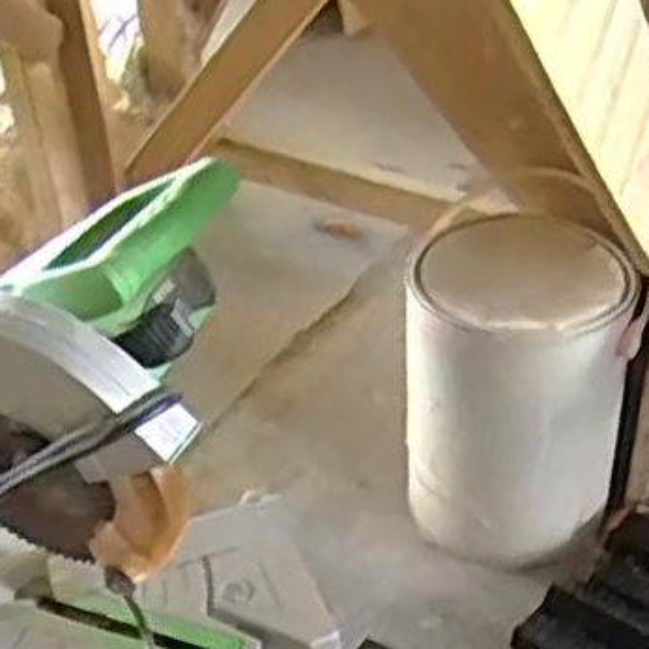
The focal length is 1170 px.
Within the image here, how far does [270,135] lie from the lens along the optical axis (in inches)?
61.88

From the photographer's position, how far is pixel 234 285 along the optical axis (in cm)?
124.9

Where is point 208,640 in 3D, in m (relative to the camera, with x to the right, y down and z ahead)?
(-0.083, 0.225, 0.834)

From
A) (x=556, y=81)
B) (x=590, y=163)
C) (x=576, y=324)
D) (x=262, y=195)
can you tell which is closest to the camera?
(x=556, y=81)

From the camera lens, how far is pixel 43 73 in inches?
43.05

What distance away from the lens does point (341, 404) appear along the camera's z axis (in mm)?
1098

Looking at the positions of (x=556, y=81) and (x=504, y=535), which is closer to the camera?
(x=556, y=81)

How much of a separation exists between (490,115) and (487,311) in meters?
0.18

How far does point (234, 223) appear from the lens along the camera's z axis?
135.7cm

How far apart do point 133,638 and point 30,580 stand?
0.10 m

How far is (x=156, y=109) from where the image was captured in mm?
1320

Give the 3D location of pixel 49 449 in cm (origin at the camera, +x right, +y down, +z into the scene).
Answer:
(-15.9, 7.5, 71.3)

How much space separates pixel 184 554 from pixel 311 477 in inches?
6.61

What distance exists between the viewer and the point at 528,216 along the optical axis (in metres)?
0.93

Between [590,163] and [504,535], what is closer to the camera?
[590,163]

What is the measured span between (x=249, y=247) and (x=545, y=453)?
56.1 centimetres

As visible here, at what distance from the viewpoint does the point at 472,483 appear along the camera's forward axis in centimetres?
88.6

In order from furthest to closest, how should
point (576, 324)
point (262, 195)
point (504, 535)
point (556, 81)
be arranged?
point (262, 195) > point (504, 535) > point (576, 324) > point (556, 81)

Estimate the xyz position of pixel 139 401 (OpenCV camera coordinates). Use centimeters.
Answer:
(-10.5, 4.6, 69.8)

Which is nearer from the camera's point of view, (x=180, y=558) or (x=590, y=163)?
(x=590, y=163)

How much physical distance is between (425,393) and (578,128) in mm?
299

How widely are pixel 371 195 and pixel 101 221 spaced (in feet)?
1.55

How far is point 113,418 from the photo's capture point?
0.69m
